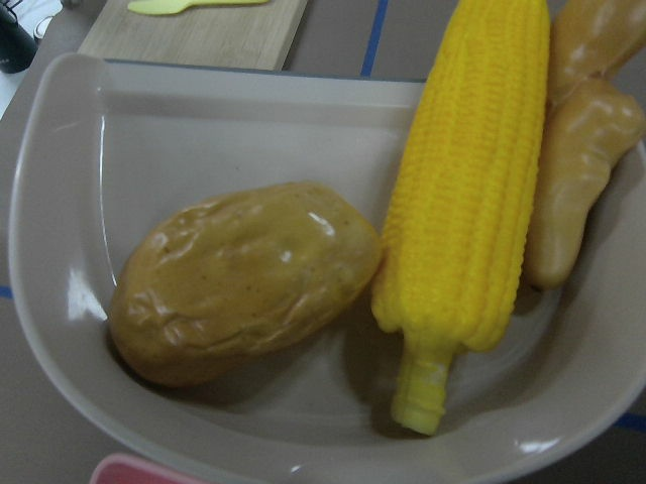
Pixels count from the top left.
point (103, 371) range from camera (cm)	16
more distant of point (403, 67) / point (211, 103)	point (403, 67)
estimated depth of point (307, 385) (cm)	19
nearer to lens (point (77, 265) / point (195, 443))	point (195, 443)
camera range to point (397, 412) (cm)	17
